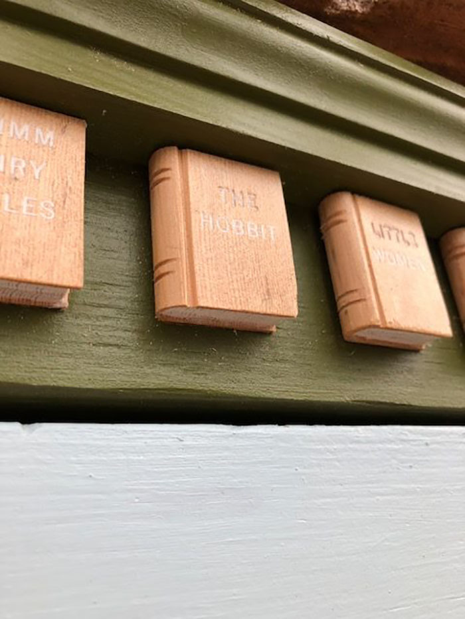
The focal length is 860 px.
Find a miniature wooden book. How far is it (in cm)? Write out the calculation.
Position in the image: (220, 242)
Edge pixels: (185, 150), (252, 330)
Size in the image = sqrt((252 - 185)^2 + (330 - 150)^2) = 192 px
True size ≈ 4.0 cm
Distance from the camera = focal length * true size / size in the image = 860 * 4.0 / 192 = 17.9 cm
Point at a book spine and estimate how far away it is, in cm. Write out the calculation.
Position in the image: (167, 230)
Edge pixels: (162, 318), (165, 148)
Size in the image = sqrt((165 - 162)^2 + (318 - 148)^2) = 170 px
True size ≈ 3.6 cm
Distance from the camera = focal length * true size / size in the image = 860 * 3.6 / 170 = 18.2 cm
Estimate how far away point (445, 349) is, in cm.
22.0
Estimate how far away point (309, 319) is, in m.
0.20
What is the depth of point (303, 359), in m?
0.19
